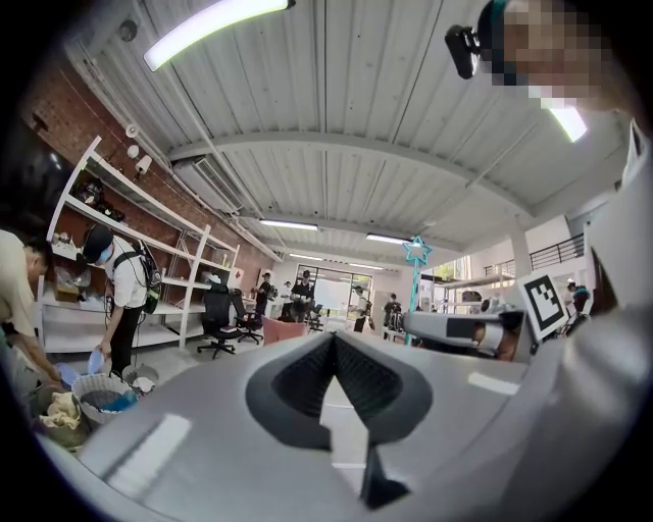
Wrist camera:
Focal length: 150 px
(1) From this vantage point, how far off is the spot at pixel (373, 244)? Roughly is fine.
Solution: About 4.2 metres.
(2) How much deeper does the spot at pixel (277, 216) sit in the image than the spot at pixel (388, 143)? Roughly is fine.
Solution: About 1.9 metres.
(3) what is distance of the spot at pixel (372, 231) to the camera
Roughly is fine.
Solution: About 3.2 metres.
